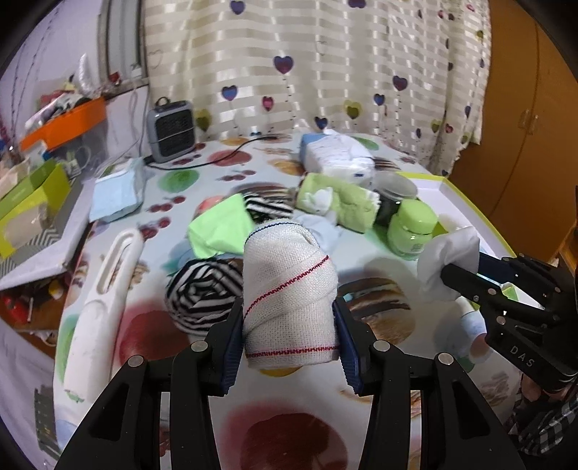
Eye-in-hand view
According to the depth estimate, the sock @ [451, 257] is 13.5 centimetres from the camera.
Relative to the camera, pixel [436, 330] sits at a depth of 18.8 centimetres.
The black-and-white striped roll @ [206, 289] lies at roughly 18.5 centimetres from the camera.
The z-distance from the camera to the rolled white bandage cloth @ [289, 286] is 9.5 centimetres.
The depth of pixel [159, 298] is 20.3 centimetres.
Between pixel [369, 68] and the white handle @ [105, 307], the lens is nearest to the white handle @ [105, 307].
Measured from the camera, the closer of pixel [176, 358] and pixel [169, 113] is pixel [176, 358].
